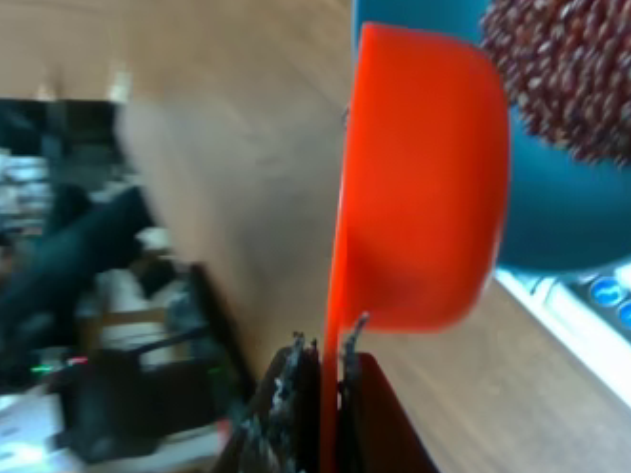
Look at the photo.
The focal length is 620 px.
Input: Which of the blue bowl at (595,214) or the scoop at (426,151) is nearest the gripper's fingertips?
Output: scoop
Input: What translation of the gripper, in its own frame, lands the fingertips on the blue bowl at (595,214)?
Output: right: 0.087 m, down: 0.036 m and forward: 0.115 m
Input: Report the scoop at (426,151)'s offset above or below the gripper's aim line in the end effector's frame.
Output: up: 0.029 m
